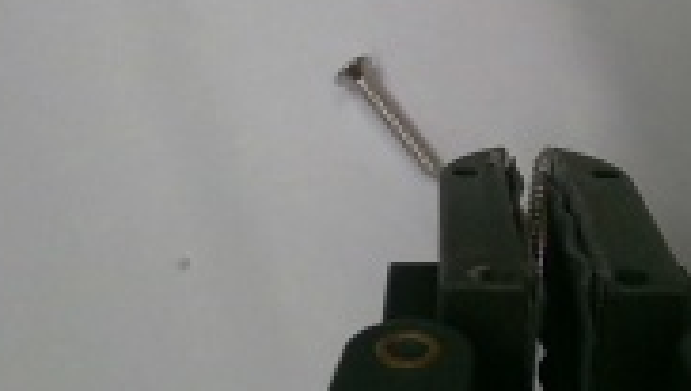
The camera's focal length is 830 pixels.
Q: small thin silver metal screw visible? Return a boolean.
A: true
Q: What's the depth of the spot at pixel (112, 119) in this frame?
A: around 0.146 m
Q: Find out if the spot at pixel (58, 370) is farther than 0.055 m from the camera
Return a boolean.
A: true
